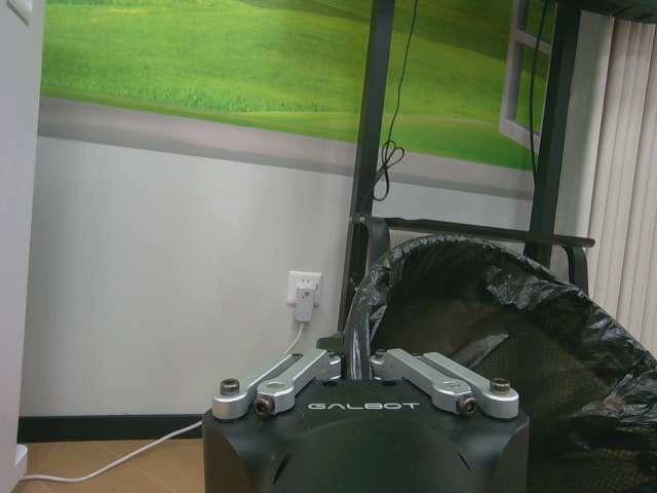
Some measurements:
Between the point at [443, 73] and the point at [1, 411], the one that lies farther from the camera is the point at [443, 73].
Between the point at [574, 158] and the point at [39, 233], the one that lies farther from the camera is the point at [574, 158].
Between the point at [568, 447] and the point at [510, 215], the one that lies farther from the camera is the point at [510, 215].
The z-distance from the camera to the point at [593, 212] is 1066 millimetres.
